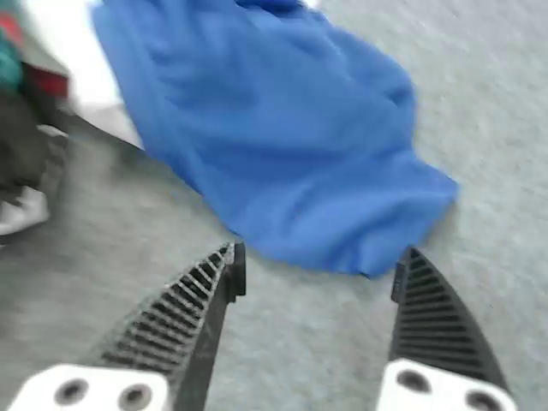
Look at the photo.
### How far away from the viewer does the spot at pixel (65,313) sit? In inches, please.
~8.1 inches.

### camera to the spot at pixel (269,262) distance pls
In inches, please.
~8.9 inches.

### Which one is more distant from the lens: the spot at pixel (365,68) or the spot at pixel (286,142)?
The spot at pixel (365,68).

